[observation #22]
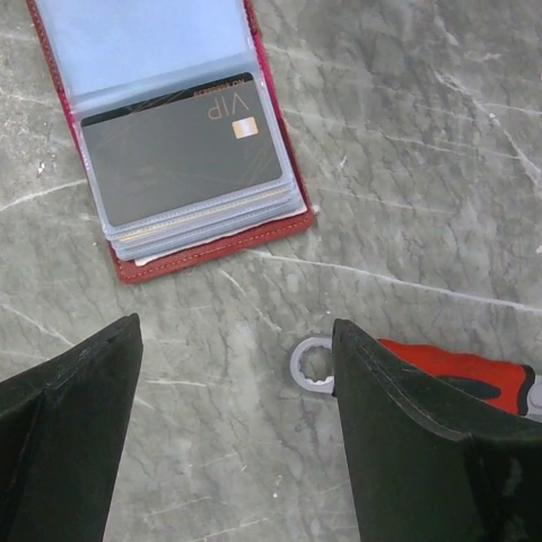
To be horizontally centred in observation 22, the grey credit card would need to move right.
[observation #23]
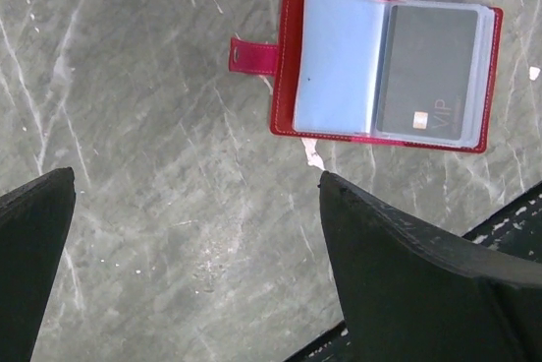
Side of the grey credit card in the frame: right.
